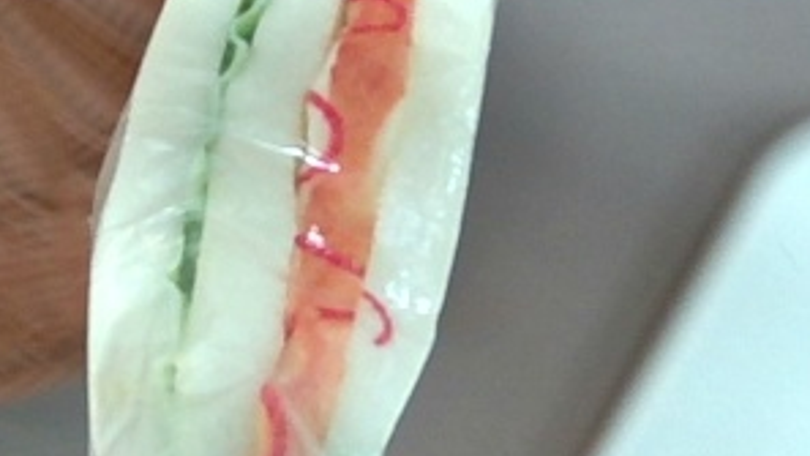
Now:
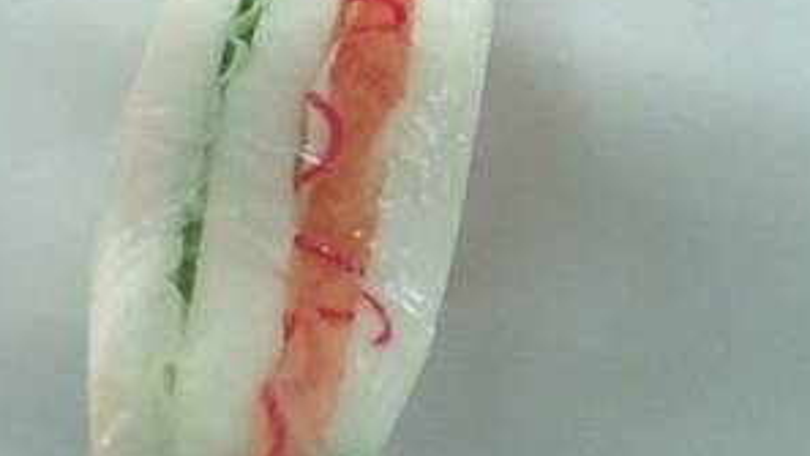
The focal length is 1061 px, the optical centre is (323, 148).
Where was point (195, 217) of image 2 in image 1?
moved
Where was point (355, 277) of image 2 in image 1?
moved
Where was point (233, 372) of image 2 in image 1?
moved
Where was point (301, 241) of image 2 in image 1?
moved
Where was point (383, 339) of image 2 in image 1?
moved
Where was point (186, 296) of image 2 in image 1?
moved
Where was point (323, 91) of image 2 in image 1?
moved
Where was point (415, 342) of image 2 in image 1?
moved
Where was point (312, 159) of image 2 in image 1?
moved
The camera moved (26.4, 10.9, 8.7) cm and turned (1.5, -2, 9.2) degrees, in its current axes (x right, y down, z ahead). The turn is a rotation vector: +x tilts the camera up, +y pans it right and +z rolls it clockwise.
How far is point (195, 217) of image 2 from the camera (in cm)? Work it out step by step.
Same point in image 1: it moved, so can't triangulate
Depth ≈ 13.0 cm
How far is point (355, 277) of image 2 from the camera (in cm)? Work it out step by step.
Same point in image 1: it moved, so can't triangulate
Depth ≈ 12.8 cm
